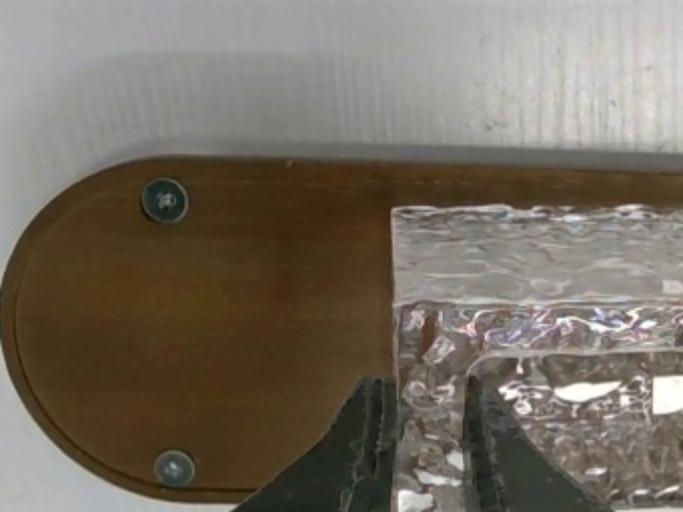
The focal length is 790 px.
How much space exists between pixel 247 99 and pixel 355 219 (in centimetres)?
5.0

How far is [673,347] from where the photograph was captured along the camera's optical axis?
124 mm

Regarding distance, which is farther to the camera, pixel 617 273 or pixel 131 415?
pixel 131 415

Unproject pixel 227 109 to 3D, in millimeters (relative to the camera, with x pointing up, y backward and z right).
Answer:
(41, -229, -31)

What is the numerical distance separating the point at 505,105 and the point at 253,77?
0.234 feet

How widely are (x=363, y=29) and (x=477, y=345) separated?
0.12m

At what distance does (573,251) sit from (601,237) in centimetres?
1.5

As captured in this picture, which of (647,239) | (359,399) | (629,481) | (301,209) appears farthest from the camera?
(301,209)

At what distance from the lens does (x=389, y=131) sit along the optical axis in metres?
0.23

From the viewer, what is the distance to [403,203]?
207 millimetres

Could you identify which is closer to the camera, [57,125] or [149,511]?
[57,125]

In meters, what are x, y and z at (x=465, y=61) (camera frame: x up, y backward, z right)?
(0.054, -0.220, 0.035)

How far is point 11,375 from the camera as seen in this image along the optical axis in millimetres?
224

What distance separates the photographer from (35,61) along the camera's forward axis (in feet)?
0.75

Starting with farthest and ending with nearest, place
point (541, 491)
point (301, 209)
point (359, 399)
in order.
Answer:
point (301, 209)
point (359, 399)
point (541, 491)

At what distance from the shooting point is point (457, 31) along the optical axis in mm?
218

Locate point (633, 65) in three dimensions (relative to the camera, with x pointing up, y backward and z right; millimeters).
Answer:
(54, -217, 83)

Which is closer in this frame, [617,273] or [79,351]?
[617,273]

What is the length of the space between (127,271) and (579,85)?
0.442 feet

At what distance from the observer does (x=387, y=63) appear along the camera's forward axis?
0.729 feet

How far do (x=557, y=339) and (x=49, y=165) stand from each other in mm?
167

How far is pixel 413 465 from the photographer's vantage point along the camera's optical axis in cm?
13.4

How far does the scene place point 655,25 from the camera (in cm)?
21.3
